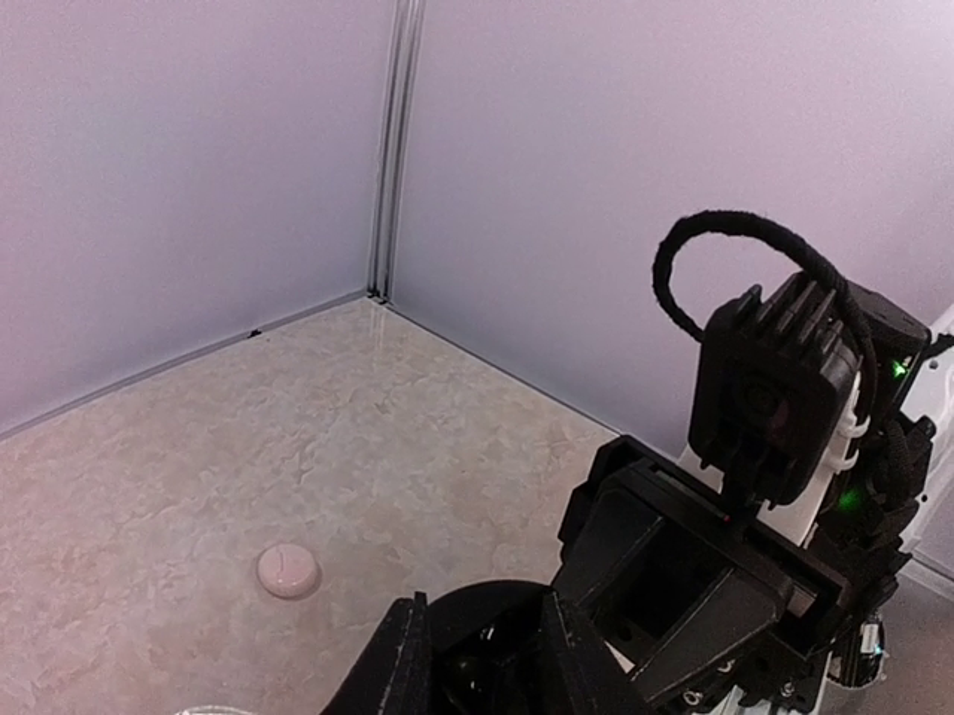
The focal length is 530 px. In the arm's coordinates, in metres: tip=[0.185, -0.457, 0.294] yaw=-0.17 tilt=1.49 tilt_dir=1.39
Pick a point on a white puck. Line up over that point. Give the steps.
White puck: pixel (286, 569)
Where the gripper would land: (477, 640)
Error right in the image: about -0.111 m
Error up in the image: about 0.187 m
Image right, in the arm's axes = (cos(yaw), sin(yaw)) = (cos(-0.17), sin(-0.17)) = (0.986, -0.169)
Image up, in the arm's axes = (-sin(yaw), cos(yaw)) = (0.169, 0.986)
Move = error right * image right + error up * image up = -0.111 * (0.986, -0.169) + 0.187 * (0.169, 0.986) = (-0.078, 0.203) m
New position = tip + move = (0.185, -0.457) + (-0.078, 0.203) = (0.107, -0.254) m
Distance to move = sqrt((-0.078)^2 + 0.203^2) = 0.217 m
Already lined up (within 0.02 m)? 0.217 >= 0.02, so no
